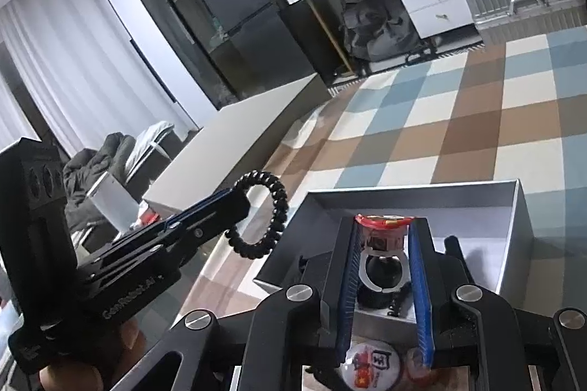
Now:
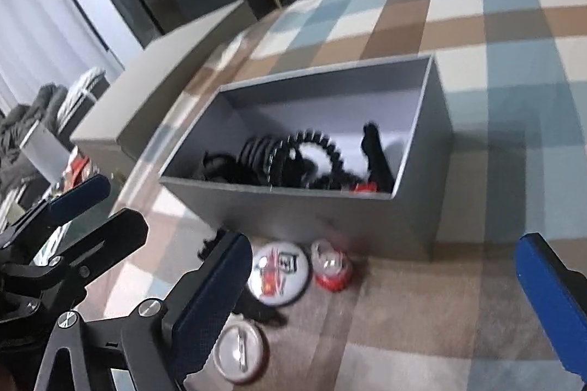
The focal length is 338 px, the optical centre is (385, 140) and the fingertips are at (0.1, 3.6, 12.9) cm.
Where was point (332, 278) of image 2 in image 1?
[423, 376]
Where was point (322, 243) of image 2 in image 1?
[417, 350]
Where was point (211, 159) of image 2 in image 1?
[305, 263]
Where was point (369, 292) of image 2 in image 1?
[455, 389]
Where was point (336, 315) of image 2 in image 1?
out of view
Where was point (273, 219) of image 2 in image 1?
[368, 324]
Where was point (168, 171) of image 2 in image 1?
[263, 274]
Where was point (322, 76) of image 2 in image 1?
[414, 190]
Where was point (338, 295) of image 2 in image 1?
out of view
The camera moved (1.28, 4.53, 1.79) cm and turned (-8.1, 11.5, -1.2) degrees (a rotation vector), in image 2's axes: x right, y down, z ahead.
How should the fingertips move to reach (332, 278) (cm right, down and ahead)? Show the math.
In image 1: (423, 376)
Lens distortion: too large to triangulate
Estimated depth ≈ 17.1 cm
Right of the camera ≈ -2.8 cm
Down from the camera ≈ 7.5 cm
Offset = (right, down, depth) - fingertips = (-2.8, 7.5, 17.1) - (0.1, 3.6, 12.9) = (-2.9, 3.9, 4.2) cm
If I closed now, would that point be between the fingertips? no
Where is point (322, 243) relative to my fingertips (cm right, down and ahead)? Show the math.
In image 1: (417, 350)
Lens distortion: too large to triangulate
Estimated depth ≈ 17.3 cm
Right of the camera ≈ -3.3 cm
Down from the camera ≈ 5.5 cm
Offset = (right, down, depth) - fingertips = (-3.3, 5.5, 17.3) - (0.1, 3.6, 12.9) = (-3.4, 1.9, 4.4) cm
If I closed now, would that point be between the fingertips? no
